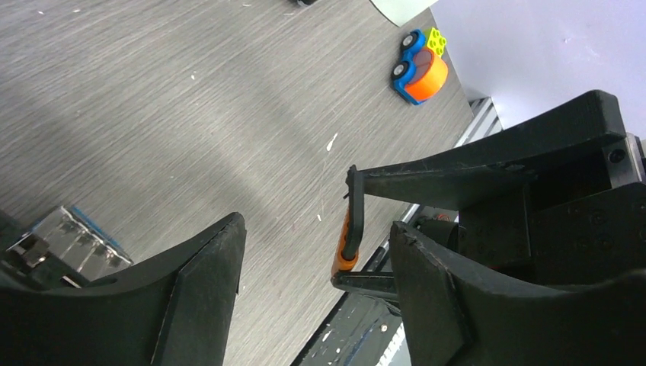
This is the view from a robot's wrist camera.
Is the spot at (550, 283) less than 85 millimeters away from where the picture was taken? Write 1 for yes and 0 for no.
0
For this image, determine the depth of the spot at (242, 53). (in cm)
32.2
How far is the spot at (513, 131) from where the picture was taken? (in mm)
149
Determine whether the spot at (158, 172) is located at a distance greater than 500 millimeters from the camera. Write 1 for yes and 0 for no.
0
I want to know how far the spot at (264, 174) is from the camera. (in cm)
33.8
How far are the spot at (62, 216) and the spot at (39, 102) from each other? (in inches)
3.3
